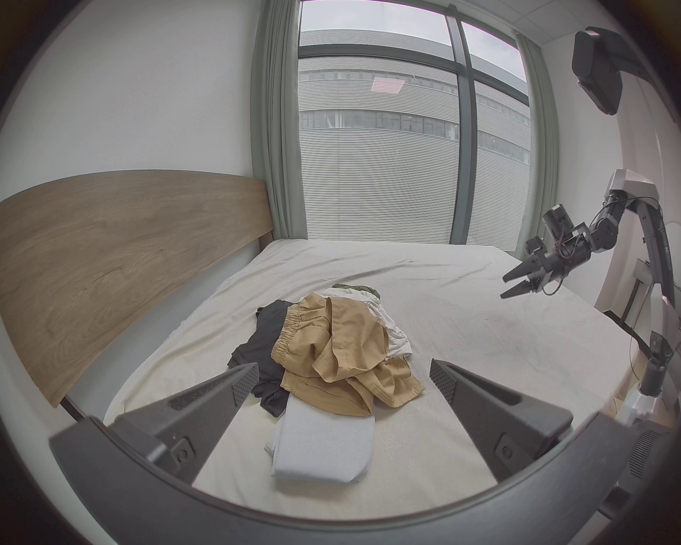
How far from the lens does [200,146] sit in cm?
60.2

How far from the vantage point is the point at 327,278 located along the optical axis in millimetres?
781

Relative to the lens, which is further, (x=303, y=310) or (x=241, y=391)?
(x=303, y=310)

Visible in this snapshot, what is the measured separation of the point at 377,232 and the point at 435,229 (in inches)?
21.57

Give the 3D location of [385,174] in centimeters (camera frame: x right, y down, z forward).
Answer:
(36.3, -79.5, 135.4)

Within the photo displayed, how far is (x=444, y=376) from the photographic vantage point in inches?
3.16

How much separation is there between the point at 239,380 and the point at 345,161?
1552 mm

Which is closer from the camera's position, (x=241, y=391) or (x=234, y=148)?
(x=241, y=391)

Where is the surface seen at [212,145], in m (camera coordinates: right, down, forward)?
(-0.635, -0.637, 0.693)

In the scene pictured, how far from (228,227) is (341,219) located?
2.973 feet

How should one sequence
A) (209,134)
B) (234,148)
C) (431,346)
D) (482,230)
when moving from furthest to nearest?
(482,230)
(234,148)
(209,134)
(431,346)

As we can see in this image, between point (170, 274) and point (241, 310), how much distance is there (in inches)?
10.52

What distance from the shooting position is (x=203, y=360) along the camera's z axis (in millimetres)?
355

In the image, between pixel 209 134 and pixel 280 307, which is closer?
pixel 280 307

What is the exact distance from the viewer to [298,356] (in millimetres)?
305

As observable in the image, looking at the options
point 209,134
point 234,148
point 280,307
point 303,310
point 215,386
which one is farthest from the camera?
point 234,148

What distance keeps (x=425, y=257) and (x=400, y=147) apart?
939 millimetres

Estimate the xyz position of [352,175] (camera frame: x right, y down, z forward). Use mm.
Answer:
(96, -775, 1356)

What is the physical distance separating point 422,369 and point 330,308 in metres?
0.26

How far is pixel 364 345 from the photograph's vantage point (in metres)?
0.33

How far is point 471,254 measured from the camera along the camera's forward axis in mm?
1134

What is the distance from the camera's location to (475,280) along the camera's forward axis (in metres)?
0.77

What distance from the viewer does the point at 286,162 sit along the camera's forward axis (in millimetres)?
1132
